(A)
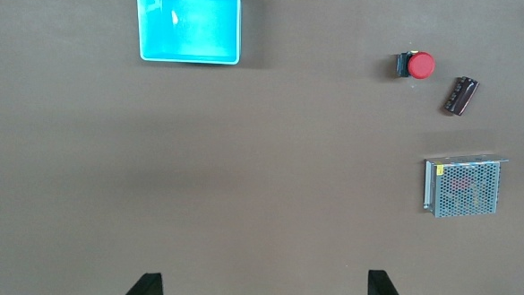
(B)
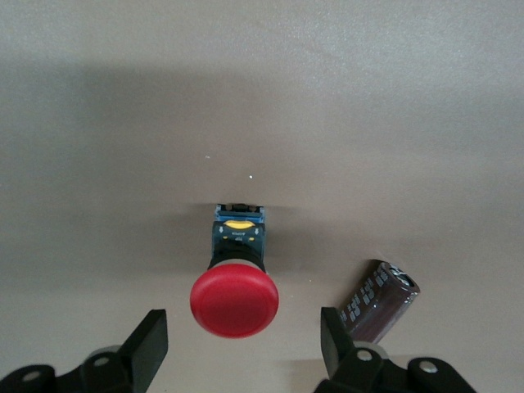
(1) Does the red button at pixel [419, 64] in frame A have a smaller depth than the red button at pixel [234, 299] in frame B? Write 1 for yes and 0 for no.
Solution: 0
